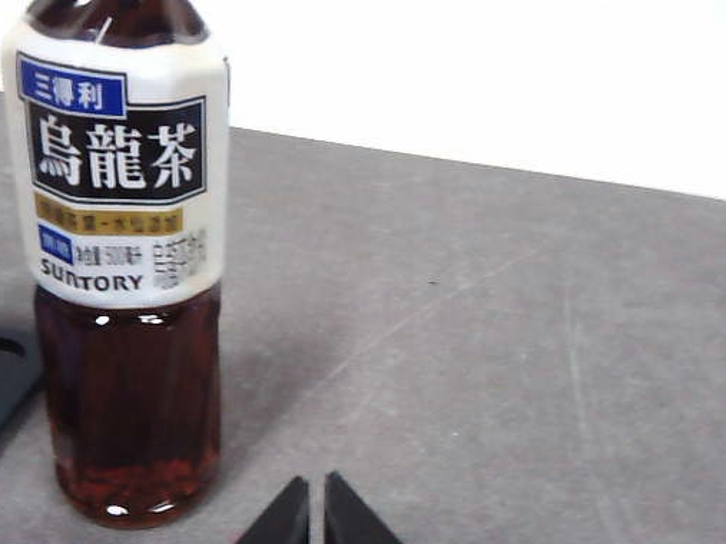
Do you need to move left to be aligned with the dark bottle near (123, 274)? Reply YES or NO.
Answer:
YES
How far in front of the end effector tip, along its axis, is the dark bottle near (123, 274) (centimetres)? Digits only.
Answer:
7.9
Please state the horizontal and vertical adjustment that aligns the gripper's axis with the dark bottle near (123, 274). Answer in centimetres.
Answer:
left: 5.6, up: 2.2
